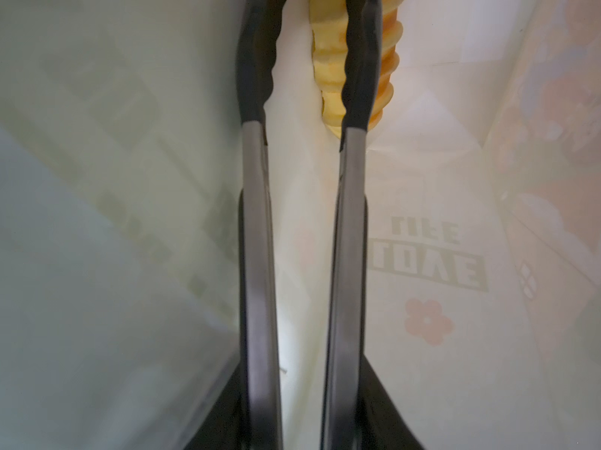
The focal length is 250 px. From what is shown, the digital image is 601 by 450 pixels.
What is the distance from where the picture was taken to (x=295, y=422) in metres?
0.19

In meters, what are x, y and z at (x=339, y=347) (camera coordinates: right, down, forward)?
(0.010, 0.029, 0.065)

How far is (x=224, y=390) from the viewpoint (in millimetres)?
67

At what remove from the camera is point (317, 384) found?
20.9cm

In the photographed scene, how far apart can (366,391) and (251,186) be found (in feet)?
0.19

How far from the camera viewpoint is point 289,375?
16.3cm

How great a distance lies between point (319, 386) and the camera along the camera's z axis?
0.21m

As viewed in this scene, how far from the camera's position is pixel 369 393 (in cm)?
6.3

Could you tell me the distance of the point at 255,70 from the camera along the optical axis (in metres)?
0.08

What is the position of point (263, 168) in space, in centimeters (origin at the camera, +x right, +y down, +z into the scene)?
(-1.1, -1.6, 7.6)

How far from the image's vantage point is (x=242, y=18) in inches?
3.46

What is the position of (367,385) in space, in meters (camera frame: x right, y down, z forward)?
(0.017, 0.039, 0.065)

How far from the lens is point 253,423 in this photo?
61 mm

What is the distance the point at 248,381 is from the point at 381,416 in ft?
0.10

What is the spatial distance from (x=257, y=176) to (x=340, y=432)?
0.06 meters
